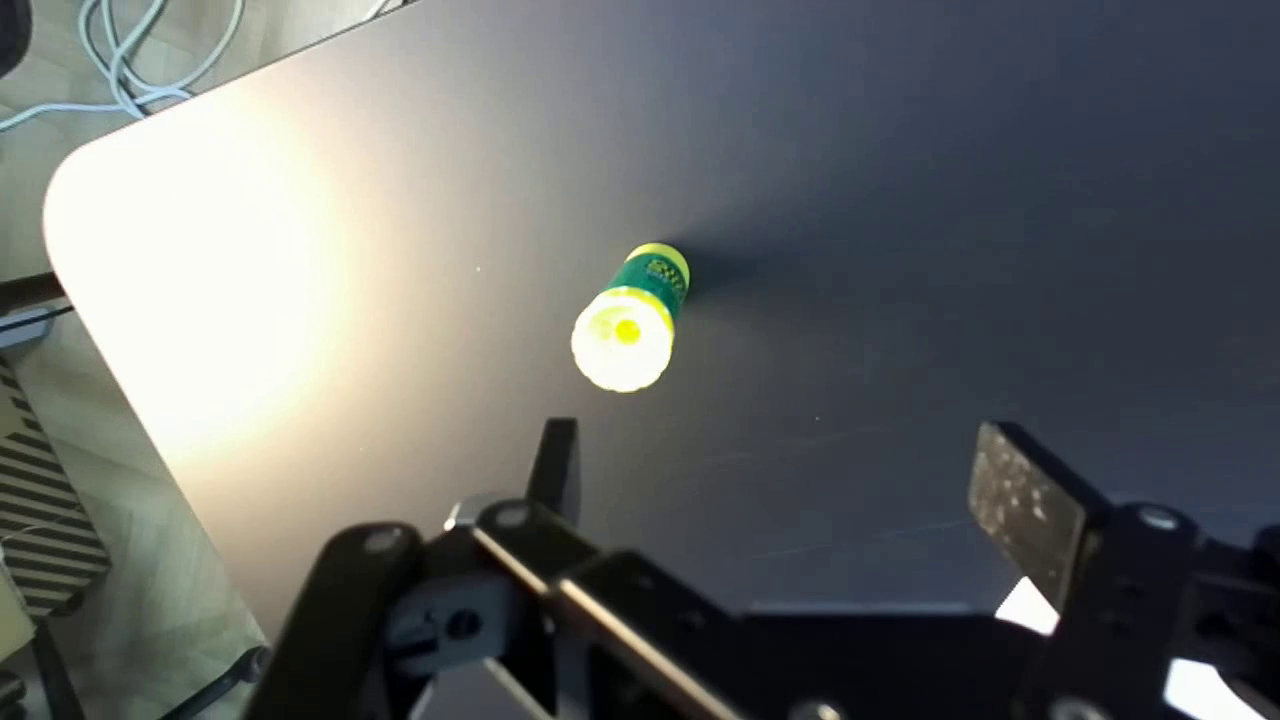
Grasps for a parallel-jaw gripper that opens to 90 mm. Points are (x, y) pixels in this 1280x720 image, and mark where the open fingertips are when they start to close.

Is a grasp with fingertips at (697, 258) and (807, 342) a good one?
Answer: No

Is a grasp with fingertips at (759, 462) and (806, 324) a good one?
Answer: No

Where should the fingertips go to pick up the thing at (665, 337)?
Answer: [[565, 285], [702, 349]]

